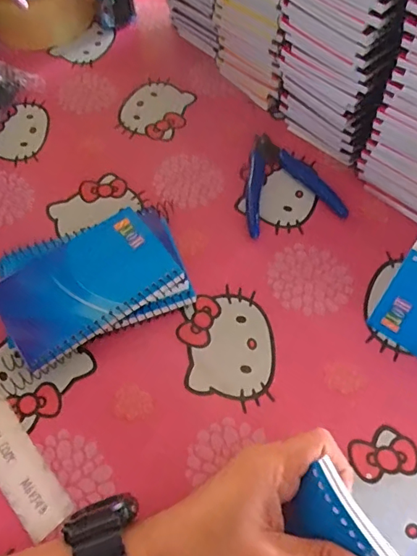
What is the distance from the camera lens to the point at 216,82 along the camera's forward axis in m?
0.53

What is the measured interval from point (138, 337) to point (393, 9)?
0.30 m

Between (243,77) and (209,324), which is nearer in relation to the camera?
(209,324)

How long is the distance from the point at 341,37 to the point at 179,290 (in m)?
0.23

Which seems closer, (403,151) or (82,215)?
(403,151)

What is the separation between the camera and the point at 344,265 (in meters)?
0.40

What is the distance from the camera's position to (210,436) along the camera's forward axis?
340mm

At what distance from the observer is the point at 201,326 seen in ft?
1.25

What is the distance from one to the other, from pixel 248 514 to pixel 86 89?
44.8 centimetres

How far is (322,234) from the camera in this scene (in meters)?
0.42

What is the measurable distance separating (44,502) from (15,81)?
1.334ft

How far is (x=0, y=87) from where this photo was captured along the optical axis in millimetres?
488

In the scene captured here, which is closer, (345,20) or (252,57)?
(345,20)

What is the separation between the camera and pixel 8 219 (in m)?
0.44

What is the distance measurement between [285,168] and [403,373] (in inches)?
8.25

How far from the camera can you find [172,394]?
0.35 m

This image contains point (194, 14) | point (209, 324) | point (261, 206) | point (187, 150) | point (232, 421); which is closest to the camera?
point (232, 421)

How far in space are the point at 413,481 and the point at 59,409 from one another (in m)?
0.24

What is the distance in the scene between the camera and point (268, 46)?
464 mm

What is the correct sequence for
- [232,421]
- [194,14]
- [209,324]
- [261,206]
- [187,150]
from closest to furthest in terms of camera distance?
1. [232,421]
2. [209,324]
3. [261,206]
4. [187,150]
5. [194,14]

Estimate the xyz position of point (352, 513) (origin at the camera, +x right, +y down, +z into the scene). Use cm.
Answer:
(7.1, 11.7, 24.8)

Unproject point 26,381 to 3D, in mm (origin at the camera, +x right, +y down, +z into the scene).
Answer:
(-131, 74, 353)

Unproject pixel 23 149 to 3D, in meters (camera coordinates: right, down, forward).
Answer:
(-0.184, -0.128, 0.484)
